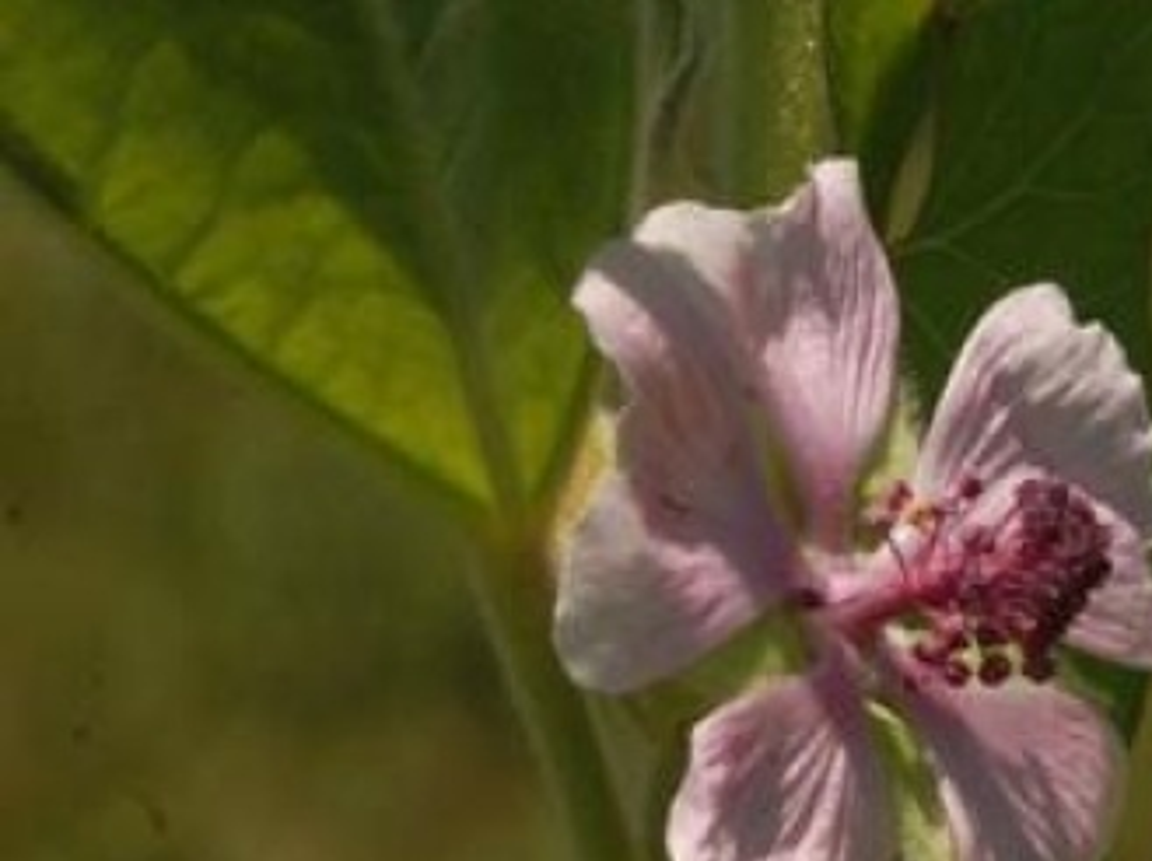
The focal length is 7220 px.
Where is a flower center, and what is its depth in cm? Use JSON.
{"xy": [985, 579], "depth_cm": 32.5}
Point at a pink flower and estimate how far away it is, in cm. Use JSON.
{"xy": [873, 610], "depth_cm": 32.7}
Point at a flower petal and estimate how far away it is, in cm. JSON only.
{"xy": [793, 845], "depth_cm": 31.5}
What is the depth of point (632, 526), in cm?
31.5
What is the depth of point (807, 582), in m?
0.33
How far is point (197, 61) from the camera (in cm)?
31.3
